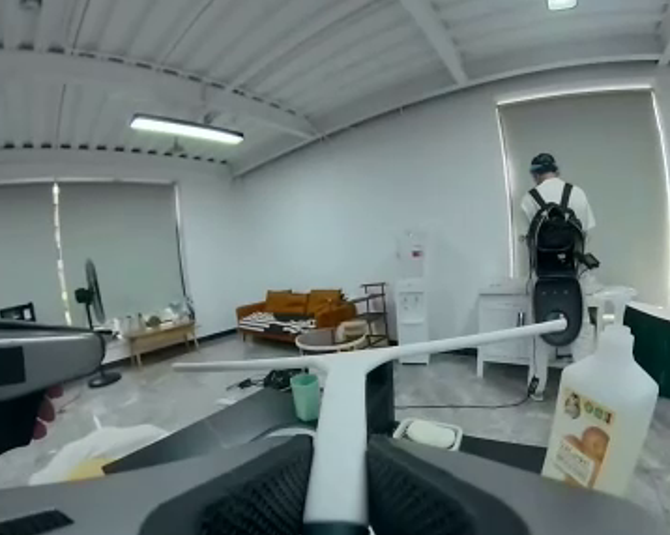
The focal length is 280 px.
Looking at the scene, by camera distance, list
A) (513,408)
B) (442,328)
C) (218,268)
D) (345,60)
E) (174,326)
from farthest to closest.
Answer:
(218,268) > (174,326) > (442,328) > (345,60) > (513,408)

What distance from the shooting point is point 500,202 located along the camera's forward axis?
2.59 m

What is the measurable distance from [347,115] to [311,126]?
1.745ft

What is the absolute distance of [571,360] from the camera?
6.042ft

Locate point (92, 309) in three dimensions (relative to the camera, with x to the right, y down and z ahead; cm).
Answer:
(-325.2, 48.6, 312.1)

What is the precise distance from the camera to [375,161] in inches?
134.42

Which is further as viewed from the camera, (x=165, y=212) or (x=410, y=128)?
(x=165, y=212)

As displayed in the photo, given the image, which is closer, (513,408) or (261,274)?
(513,408)

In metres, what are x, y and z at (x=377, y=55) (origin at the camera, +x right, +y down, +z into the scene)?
(0.383, -2.019, 2.384)

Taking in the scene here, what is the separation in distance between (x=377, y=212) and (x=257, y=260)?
239.9cm

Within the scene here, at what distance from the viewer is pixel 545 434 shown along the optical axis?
1367 millimetres

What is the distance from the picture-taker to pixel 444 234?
2.96 m

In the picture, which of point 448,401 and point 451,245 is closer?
point 448,401

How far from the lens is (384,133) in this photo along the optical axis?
3314 millimetres

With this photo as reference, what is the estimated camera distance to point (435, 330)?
3058 mm

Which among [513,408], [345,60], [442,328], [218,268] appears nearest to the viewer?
[513,408]

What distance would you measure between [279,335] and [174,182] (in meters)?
3.09

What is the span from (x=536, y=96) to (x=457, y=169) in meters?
1.12

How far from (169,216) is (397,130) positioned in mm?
3711

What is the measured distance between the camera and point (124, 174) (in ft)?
12.21

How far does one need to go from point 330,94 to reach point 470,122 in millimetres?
1577

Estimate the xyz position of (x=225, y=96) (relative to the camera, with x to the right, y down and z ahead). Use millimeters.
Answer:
(-1148, -1828, 2717)

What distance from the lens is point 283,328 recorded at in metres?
3.60
